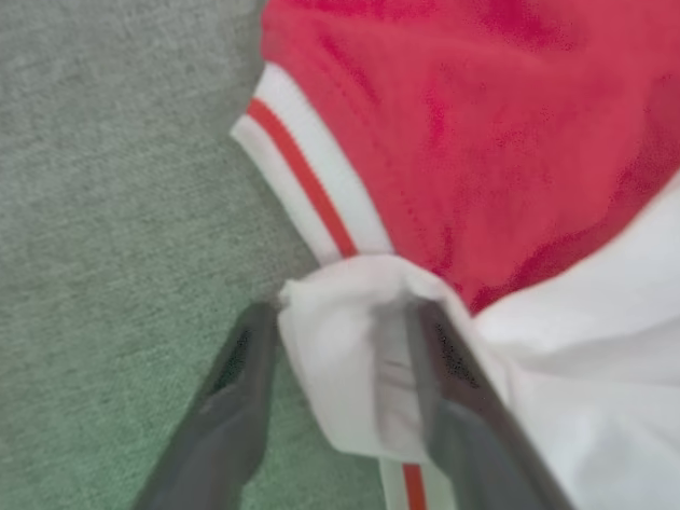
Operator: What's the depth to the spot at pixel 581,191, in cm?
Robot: I'd estimate 10.6 cm.
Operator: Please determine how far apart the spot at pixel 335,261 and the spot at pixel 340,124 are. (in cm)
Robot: About 2.6 cm apart.
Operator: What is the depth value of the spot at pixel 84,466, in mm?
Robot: I'd say 105 mm.
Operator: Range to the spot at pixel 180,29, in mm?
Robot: Somewhere near 106 mm.
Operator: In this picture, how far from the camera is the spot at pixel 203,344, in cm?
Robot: About 10.6 cm.
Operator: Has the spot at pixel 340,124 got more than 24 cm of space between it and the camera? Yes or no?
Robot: No.
